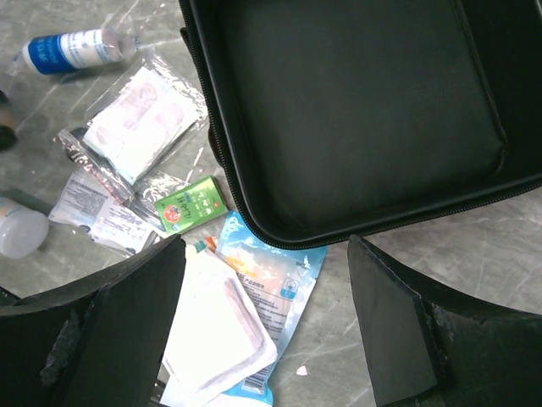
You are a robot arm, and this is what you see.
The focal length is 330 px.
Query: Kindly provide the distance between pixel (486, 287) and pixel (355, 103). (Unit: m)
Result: ~0.194 m
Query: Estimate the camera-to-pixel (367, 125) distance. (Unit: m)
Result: ~0.290 m
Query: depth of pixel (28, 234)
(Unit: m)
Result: ~0.307 m
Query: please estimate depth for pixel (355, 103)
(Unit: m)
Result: ~0.292 m
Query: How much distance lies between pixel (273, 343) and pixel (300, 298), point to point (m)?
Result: ~0.044 m
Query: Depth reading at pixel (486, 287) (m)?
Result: ~0.281 m
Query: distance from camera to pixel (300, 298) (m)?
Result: ~0.289 m
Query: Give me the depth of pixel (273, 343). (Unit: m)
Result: ~0.284 m
